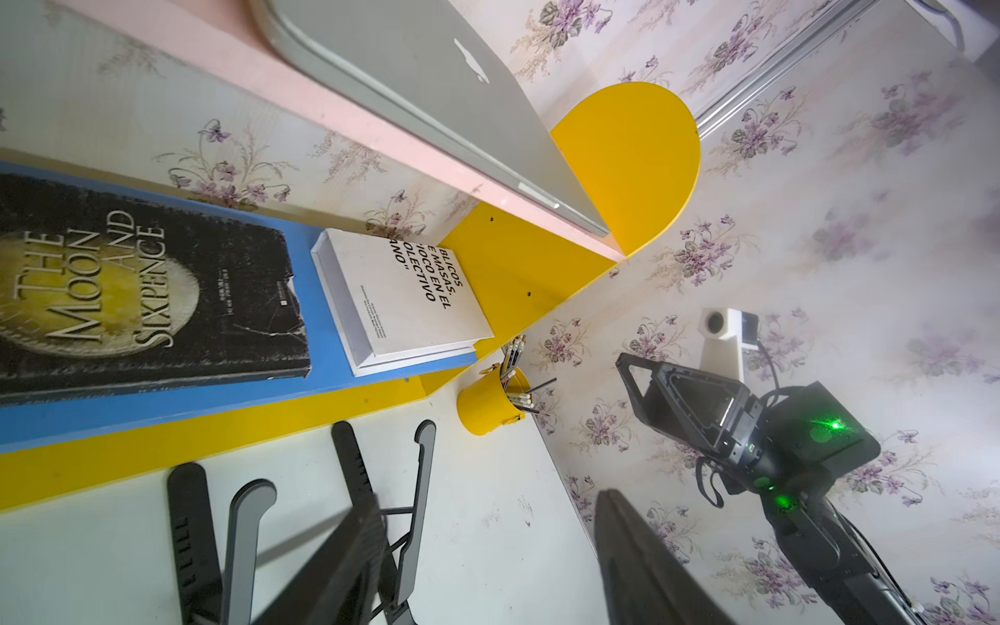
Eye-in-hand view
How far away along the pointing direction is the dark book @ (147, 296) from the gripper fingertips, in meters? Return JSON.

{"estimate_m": 0.18}

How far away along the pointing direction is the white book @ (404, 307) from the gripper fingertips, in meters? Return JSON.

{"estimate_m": 0.32}

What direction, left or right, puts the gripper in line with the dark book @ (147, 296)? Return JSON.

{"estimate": "left"}

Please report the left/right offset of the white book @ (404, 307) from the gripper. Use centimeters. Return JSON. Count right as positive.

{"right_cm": -11}

